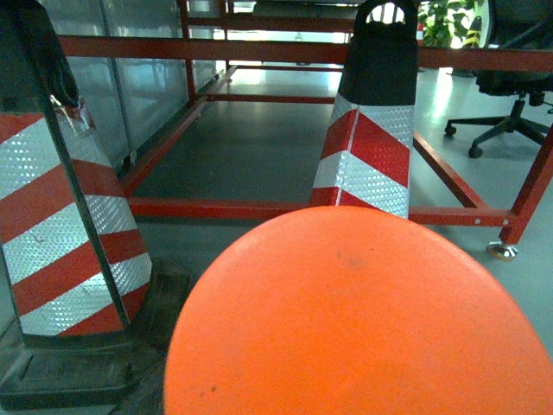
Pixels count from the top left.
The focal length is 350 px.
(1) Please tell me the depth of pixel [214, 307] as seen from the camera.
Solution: 0.095 meters.
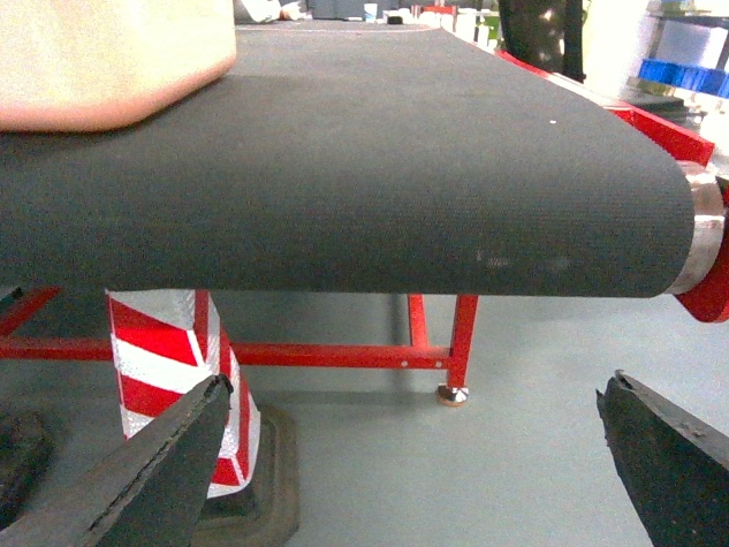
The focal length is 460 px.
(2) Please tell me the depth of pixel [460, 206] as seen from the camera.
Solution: 0.260 meters.
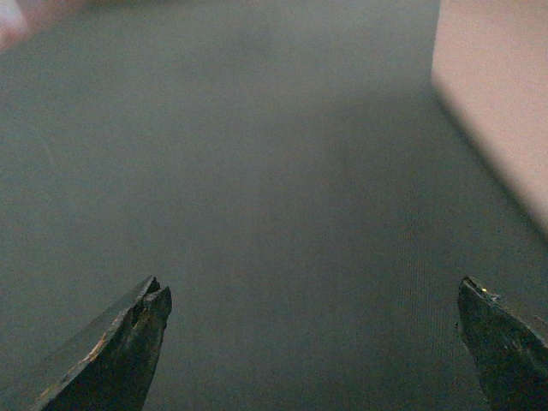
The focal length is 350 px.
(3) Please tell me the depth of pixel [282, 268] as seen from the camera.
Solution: 0.248 meters.
